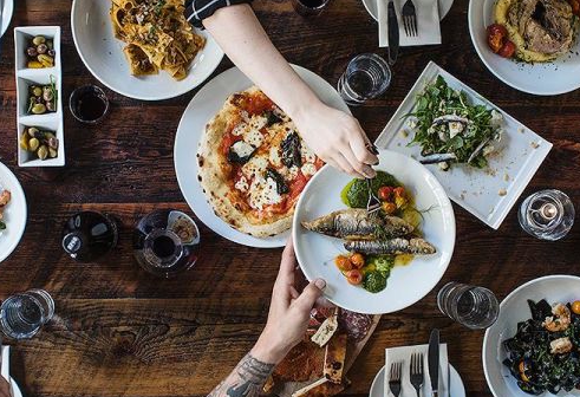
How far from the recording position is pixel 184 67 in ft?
7.45

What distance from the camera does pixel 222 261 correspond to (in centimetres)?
230

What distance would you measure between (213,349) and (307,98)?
0.89m

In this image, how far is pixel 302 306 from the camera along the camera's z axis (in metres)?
2.13

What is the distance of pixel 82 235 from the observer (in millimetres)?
2167

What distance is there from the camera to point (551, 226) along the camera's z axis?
2.35 metres

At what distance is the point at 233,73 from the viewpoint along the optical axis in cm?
226

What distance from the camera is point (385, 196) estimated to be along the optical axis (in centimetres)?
223

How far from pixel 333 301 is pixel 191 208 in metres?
0.55

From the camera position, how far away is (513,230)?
2385 millimetres

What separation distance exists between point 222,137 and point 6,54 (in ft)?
2.55

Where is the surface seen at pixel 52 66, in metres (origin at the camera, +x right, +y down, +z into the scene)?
(-0.77, -0.43, 2.21)

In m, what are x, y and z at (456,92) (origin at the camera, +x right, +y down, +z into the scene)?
(0.55, -0.35, 2.35)

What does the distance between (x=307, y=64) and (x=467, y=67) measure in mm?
540

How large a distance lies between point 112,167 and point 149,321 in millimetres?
529

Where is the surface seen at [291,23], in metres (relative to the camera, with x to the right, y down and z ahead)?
(0.00, -0.59, 2.33)

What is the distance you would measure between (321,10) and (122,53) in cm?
68

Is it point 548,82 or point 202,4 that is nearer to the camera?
point 202,4

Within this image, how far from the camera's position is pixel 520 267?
2.39m
